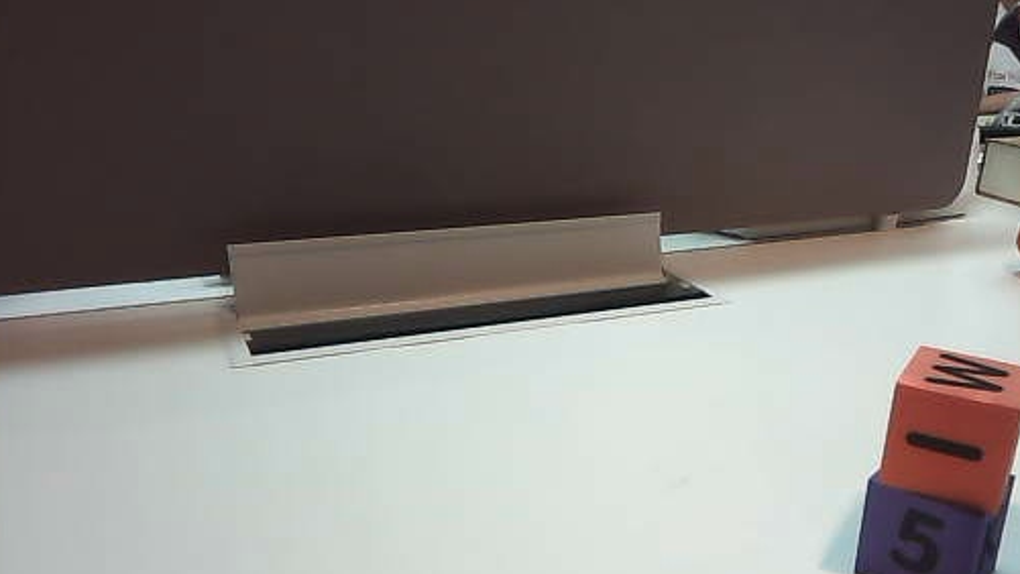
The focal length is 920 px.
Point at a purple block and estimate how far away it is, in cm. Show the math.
Position in the image: (923, 546)
Opposite edges: (861, 525), (996, 547)
Apparent size = √((996 − 861)² + (547 − 525)²) = 137 px
True size ≈ 5.8 cm
Distance = focal length × true size / apparent size = 920 × 5.8 / 137 = 38.9 cm
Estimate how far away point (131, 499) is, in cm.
46.6
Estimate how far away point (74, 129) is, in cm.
64.3
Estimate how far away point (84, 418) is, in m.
0.544
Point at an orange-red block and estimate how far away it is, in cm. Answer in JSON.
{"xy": [959, 404], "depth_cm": 37.8}
